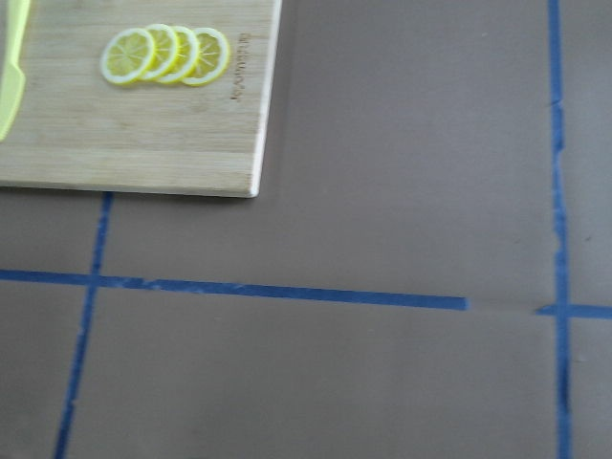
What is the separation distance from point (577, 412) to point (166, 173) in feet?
1.258

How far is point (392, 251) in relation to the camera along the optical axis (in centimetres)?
37.3

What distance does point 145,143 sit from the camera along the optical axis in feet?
1.328

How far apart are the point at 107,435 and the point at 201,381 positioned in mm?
91

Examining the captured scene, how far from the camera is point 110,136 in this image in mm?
411

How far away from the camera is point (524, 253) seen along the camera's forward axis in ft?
1.178

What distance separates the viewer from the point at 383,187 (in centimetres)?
38.6

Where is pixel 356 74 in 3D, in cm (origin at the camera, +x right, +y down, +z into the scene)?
(4.6, -14.4, 41.3)

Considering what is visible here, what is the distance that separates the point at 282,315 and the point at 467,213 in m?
0.177

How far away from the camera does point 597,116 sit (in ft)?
1.233

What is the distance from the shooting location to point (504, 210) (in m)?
0.368

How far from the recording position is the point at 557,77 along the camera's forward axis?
1.272 feet

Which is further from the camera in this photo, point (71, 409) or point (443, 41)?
point (443, 41)

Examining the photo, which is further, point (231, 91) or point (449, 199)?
point (231, 91)

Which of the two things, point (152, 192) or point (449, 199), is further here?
point (152, 192)

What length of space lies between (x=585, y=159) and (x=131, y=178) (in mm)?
393

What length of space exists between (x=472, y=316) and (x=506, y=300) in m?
0.030

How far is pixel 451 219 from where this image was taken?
372 millimetres

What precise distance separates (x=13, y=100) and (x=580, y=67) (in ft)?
1.733

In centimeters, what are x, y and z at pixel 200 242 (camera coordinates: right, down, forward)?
(-9.6, 1.3, 39.5)

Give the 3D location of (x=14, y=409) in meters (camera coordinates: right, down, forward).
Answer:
(-0.255, 0.158, 0.383)
